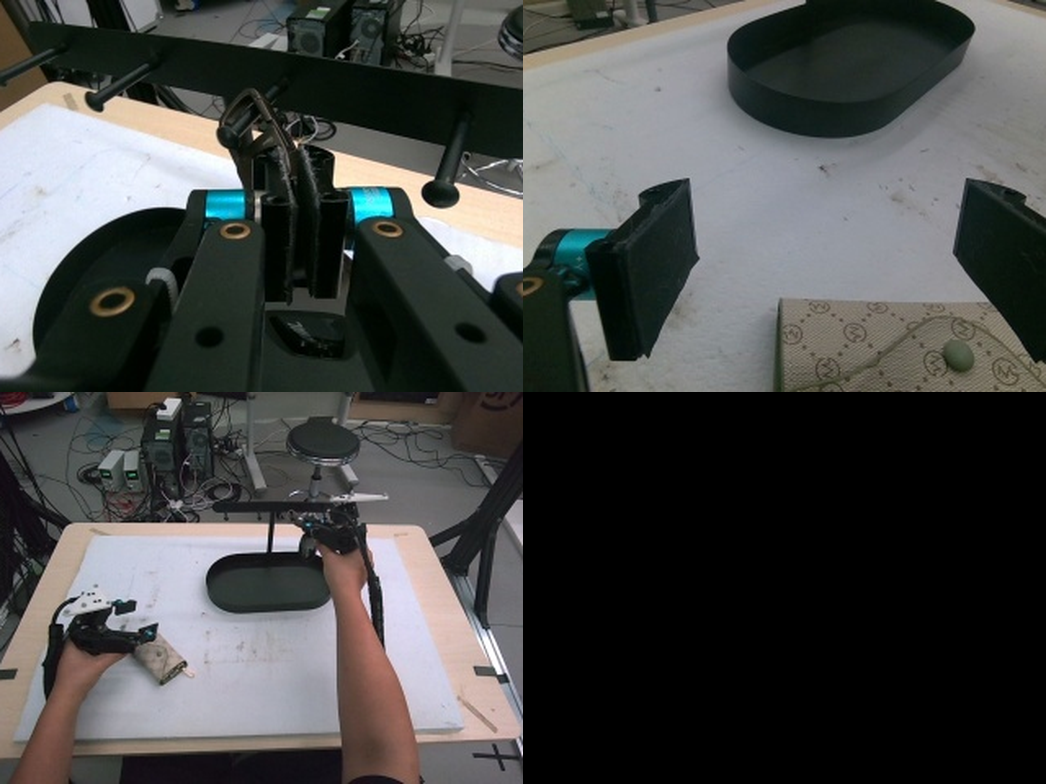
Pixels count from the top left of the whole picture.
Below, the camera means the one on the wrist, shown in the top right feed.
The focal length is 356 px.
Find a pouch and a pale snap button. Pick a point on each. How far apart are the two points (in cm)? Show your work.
Pouch: pixel (906, 350), depth ≈ 12.6 cm
Pale snap button: pixel (957, 356), depth ≈ 12.4 cm
Offset across the image ≈ 1.7 cm
Depth offset = 12.6 − 12.4 = 0.2 cm
Straight-line distance = √(offset across the image² + depth offset²) = √(1.7² + 0.2²) = 1.7 cm
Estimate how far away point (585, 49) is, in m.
0.331
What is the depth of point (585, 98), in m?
0.275
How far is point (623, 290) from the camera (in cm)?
6.6
